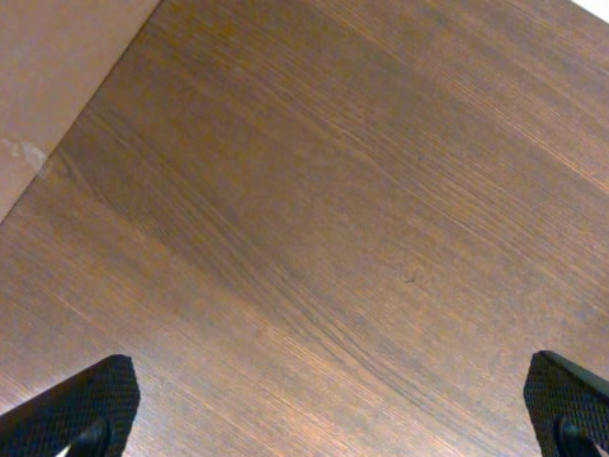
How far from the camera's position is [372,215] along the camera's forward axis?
0.388 metres

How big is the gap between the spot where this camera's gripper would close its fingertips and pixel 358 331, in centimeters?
29.4

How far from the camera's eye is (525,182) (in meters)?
0.378

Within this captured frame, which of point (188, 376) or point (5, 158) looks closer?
point (188, 376)

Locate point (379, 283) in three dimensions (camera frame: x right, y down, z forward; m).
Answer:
(0.071, 0.052, 0.382)

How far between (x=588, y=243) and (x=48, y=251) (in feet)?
1.690

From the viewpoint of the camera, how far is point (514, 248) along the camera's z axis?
1.225 ft

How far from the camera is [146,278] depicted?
0.402 m

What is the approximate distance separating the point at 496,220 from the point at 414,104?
5.38 inches

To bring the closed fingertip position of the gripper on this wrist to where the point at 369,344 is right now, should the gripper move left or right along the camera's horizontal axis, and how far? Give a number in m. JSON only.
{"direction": "right", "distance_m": 0.054}

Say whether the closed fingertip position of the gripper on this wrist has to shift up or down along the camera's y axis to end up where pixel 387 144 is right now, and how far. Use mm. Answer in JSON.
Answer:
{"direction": "up", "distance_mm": 115}

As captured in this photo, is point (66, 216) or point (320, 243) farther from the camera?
point (66, 216)

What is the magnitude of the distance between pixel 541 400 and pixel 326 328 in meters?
0.303

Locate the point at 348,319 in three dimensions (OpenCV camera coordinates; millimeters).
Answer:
(41, 84, 381)

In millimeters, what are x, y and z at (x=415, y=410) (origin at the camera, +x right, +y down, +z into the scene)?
(102, 167, 368)

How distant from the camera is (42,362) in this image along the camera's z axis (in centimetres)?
40.4

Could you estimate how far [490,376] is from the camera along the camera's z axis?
36.5 centimetres

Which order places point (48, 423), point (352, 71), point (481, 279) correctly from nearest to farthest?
1. point (48, 423)
2. point (481, 279)
3. point (352, 71)

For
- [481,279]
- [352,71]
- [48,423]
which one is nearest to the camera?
[48,423]

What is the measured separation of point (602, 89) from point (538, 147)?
3.46 inches

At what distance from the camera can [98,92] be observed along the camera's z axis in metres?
0.425

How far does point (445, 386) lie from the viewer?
368 millimetres

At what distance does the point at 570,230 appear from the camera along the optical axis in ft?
1.214

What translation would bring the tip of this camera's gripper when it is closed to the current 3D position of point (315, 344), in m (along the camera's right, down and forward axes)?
(0.004, 0.074, 0.287)

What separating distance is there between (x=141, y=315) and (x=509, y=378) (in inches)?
13.68

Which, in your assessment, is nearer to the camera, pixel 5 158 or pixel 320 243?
pixel 320 243

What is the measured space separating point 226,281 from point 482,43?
0.341m
